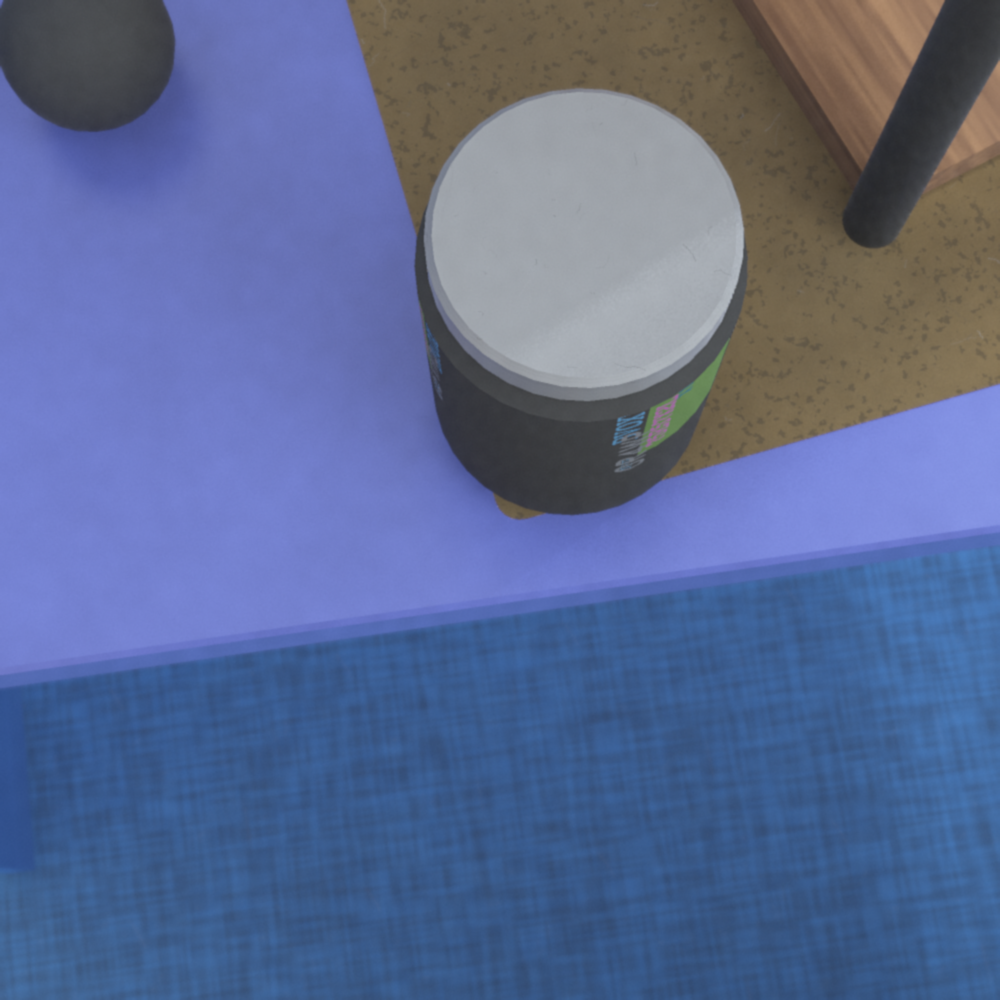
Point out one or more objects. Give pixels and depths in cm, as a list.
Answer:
- ball (87, 59): 51.9 cm

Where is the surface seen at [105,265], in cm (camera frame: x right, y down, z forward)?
(-13.1, -7.8, 55.7)

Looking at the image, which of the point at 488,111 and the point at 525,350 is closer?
the point at 525,350

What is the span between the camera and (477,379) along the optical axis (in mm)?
427

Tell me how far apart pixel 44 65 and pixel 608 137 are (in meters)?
0.20

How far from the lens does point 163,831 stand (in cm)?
141.4

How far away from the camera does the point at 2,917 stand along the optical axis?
1.40m

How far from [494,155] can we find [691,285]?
60mm

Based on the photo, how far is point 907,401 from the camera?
54.3cm

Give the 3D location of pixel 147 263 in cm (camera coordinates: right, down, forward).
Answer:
(-11.7, -7.9, 55.7)

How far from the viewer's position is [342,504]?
1.762ft

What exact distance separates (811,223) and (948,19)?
0.14 m

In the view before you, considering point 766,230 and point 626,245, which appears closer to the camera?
point 626,245

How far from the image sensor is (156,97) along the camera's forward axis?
1.793ft

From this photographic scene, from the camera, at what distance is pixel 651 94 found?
568 millimetres

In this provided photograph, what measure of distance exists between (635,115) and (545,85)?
154 millimetres

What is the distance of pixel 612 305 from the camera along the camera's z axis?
41.1cm

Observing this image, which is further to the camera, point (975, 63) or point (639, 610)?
point (639, 610)
